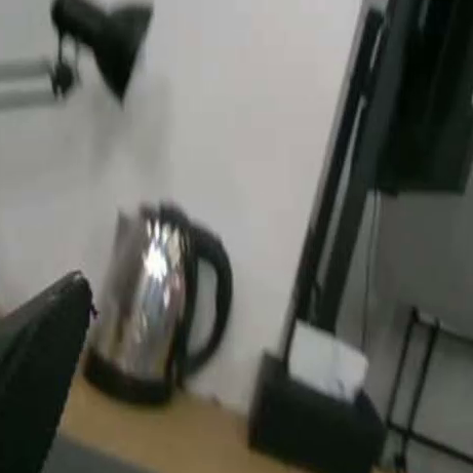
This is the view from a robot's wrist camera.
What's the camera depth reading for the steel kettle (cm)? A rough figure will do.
76 centimeters

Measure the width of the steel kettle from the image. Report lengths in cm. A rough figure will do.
20 centimeters

